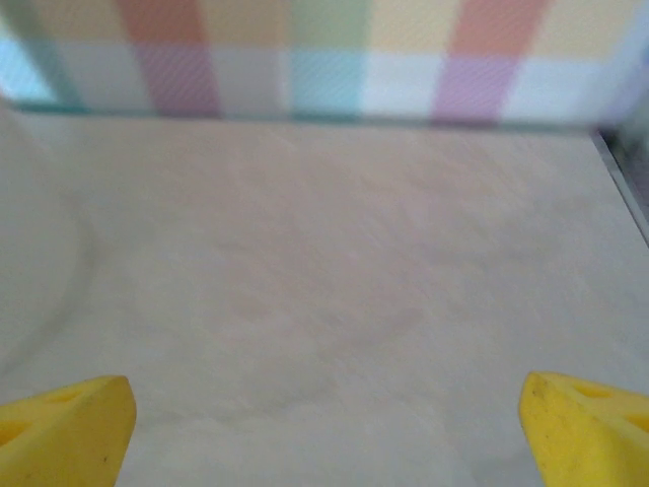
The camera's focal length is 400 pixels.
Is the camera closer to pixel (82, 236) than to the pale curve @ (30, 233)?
no
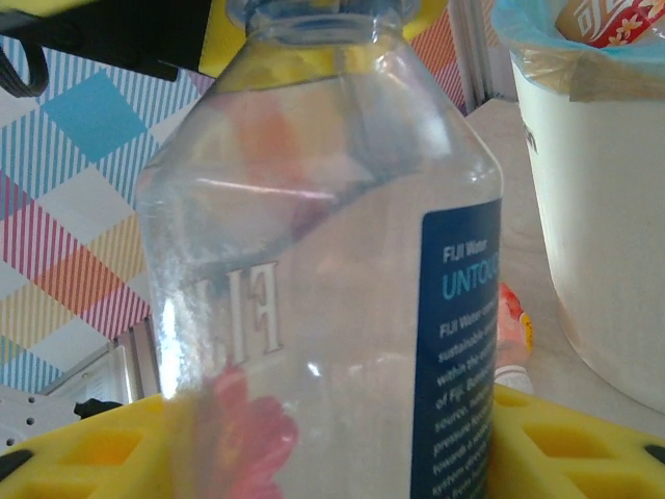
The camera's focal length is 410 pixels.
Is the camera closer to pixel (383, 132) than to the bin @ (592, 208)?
yes
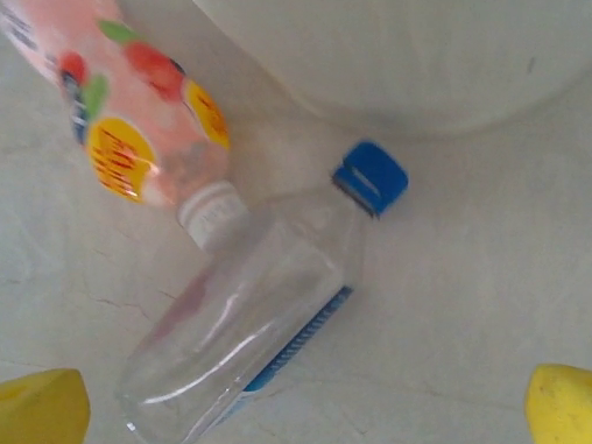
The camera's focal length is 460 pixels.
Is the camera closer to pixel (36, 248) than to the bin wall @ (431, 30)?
no
